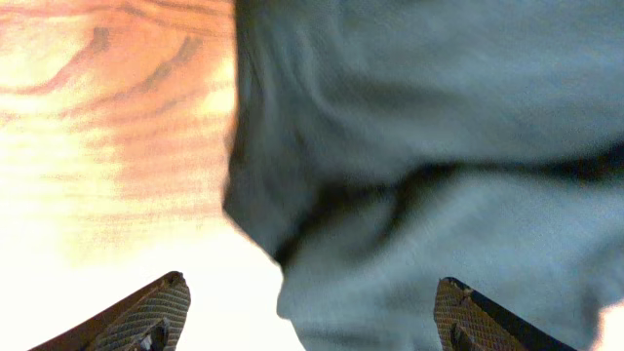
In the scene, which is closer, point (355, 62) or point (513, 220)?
point (355, 62)

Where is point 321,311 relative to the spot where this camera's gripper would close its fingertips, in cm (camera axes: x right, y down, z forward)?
(0.5, 3.9, 7.4)

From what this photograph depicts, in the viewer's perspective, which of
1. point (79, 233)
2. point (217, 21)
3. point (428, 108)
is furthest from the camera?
point (79, 233)

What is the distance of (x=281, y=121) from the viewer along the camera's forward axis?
0.133 metres

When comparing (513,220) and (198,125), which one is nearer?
(198,125)

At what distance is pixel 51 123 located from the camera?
124mm

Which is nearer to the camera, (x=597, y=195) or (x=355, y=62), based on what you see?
(x=355, y=62)

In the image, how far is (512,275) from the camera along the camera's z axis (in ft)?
0.551

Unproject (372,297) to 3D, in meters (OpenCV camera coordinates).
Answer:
(0.031, 0.064, 0.168)

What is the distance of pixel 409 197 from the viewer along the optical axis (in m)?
0.144

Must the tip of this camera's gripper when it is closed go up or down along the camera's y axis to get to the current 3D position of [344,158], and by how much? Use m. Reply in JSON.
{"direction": "up", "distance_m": 0.042}

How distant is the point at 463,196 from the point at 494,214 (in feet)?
0.070

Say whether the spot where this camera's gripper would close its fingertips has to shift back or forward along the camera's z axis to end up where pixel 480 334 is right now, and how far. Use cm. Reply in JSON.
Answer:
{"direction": "back", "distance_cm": 2.4}

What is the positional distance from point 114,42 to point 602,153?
21.1cm

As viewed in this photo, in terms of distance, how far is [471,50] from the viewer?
0.408 feet

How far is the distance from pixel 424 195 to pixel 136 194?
0.431 ft

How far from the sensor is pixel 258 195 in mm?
147

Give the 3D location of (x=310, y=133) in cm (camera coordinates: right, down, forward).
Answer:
(-0.1, -1.8, 13.5)

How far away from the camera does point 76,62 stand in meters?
0.114

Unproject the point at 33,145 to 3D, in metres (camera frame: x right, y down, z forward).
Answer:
(-0.114, -0.013, 0.128)

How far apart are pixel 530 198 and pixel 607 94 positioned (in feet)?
0.180

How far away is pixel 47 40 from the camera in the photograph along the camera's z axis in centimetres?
10.9

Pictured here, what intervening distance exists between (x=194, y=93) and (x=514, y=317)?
123 millimetres

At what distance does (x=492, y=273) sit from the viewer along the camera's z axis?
0.166 m

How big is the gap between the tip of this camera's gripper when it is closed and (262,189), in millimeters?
62

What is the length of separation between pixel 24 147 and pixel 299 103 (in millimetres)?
114

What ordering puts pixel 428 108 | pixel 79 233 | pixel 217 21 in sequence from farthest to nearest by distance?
pixel 79 233 > pixel 428 108 > pixel 217 21
